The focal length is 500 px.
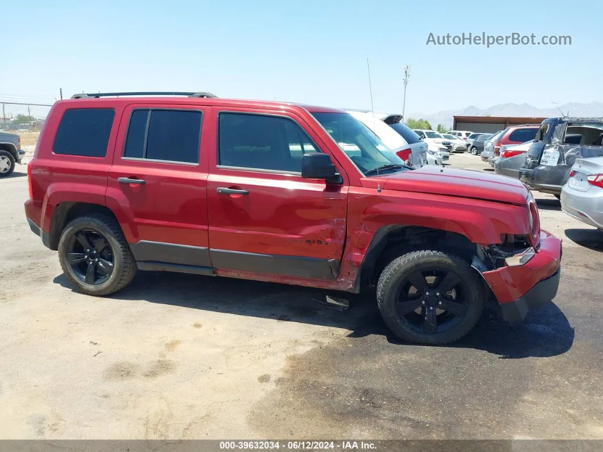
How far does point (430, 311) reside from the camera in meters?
4.02

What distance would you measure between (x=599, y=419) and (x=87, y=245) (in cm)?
454

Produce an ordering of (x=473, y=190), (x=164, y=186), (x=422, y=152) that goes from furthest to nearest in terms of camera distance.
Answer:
(x=422, y=152), (x=164, y=186), (x=473, y=190)

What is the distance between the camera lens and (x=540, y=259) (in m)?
3.83

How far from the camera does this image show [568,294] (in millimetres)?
5246

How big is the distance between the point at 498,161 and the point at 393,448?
11090mm

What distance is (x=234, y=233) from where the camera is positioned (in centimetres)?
440

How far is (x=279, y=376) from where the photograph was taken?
354 centimetres

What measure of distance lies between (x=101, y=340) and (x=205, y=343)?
0.86 meters

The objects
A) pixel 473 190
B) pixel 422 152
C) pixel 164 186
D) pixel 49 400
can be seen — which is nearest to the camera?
pixel 49 400

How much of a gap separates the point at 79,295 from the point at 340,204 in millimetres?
2938

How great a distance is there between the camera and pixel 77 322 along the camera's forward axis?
4.44 meters

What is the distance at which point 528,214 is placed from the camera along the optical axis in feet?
12.6

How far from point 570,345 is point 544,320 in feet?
1.65

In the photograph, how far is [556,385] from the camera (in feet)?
11.3

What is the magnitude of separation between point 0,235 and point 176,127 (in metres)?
4.60

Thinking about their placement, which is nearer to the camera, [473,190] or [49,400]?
[49,400]

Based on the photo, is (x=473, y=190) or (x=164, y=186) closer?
(x=473, y=190)

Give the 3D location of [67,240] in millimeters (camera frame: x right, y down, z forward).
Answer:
(-2339, 142, 4981)

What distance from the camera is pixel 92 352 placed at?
12.8 ft

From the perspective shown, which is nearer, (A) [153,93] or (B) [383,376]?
(B) [383,376]

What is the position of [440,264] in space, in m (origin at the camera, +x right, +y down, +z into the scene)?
(1.09, 0.30, 3.89)

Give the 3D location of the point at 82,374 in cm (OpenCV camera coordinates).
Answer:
(-157, 106, 357)
